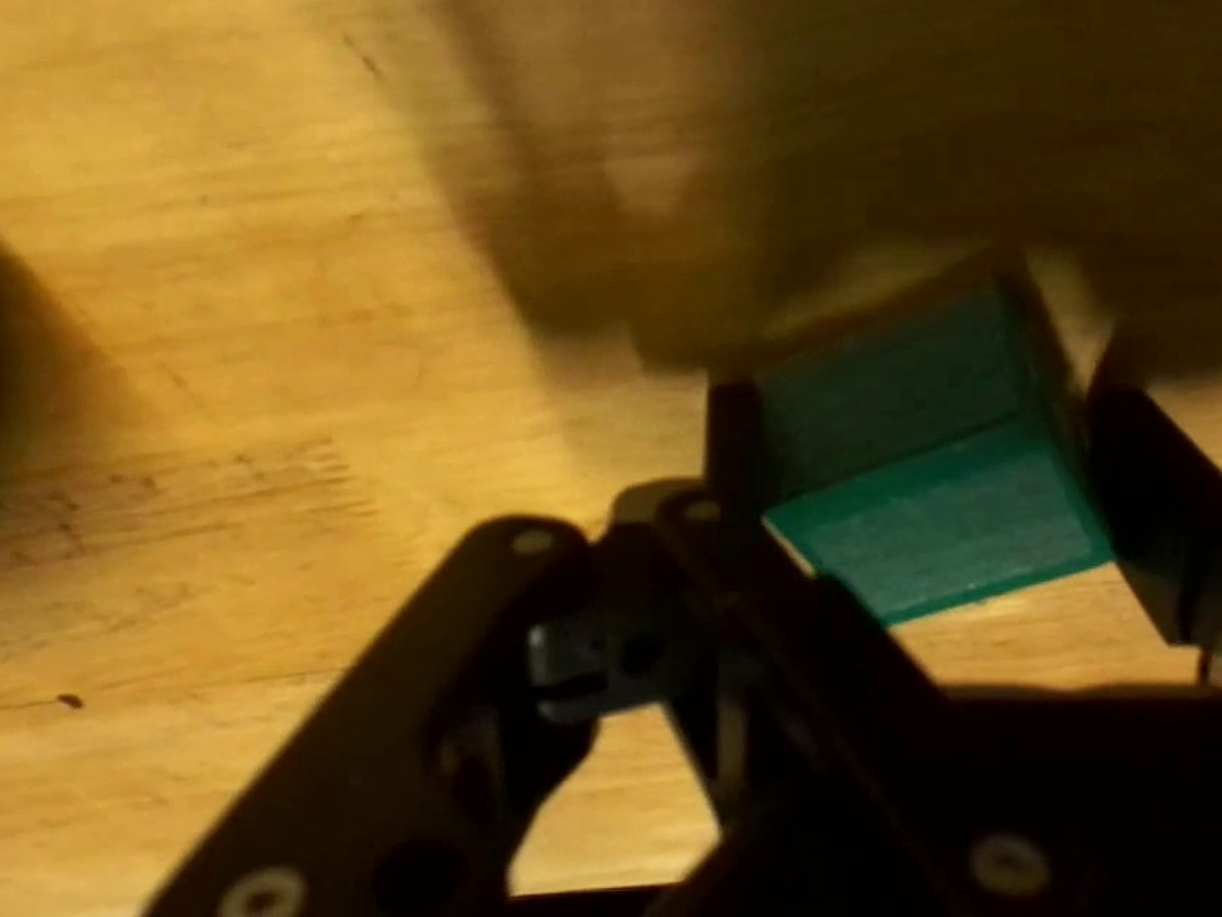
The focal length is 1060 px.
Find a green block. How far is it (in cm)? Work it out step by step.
Position in the image: (950, 523)
Edges: (881, 327), (963, 605)
Span in the image = √((963 − 881)² + (605 − 327)²) = 290 px
Physical span ≈ 4.2 cm
Distance from the camera = focal length × physical span / span in the image = 1060 × 4.2 / 290 = 15.4 cm
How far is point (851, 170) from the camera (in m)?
0.13
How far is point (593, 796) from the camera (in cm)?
27.1
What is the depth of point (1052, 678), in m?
0.23
